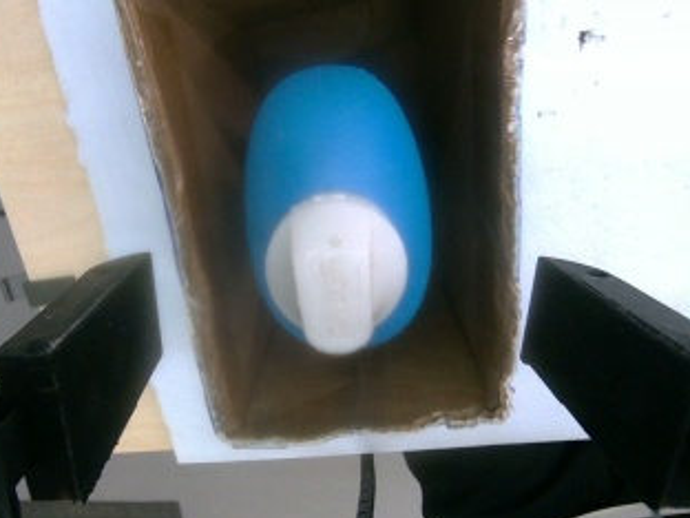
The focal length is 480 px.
Q1. Of right or left, which half of the picture lacks the part of the box seen at (x=213, y=49)?
A1. right

Q2. To centre the box seen at (x=213, y=49), which direction would be productive to pan, right or left?
A2. left

